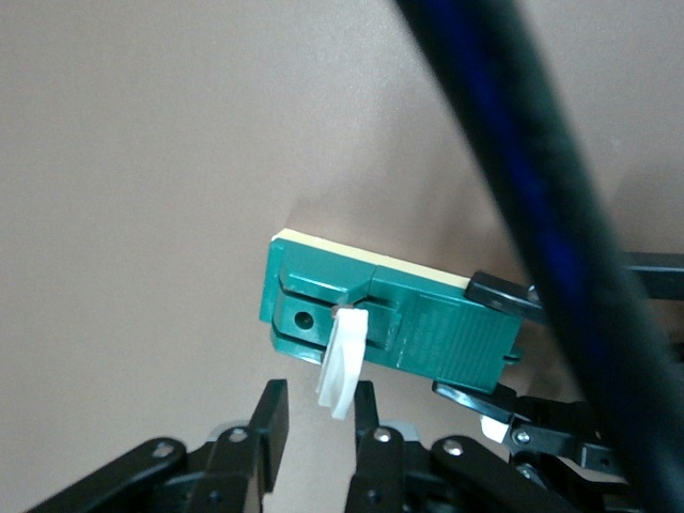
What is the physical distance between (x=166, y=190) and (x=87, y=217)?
5.8cm

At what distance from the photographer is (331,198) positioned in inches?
8.08

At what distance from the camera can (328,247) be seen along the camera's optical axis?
20.4 centimetres

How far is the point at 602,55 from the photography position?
16.2 cm

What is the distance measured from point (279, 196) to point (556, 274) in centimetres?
13.2

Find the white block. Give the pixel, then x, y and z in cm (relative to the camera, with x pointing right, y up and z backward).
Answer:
[342, 364], at (-0.1, -3.7, -14.2)

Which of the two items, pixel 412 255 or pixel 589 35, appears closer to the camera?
pixel 589 35

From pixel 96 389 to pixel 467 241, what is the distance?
267 millimetres

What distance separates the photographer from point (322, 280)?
171mm

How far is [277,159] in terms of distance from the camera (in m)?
0.205

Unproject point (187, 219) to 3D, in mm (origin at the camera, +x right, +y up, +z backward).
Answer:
(-86, 21, -227)

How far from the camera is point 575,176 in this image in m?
0.165

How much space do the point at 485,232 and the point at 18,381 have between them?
1.111 ft

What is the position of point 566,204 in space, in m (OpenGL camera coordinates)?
(0.084, 0.020, -0.155)

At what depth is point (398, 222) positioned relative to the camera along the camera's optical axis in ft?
0.662

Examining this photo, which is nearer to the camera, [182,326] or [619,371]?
[619,371]

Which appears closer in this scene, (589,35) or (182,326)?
(589,35)

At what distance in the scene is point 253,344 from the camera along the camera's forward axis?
0.244m
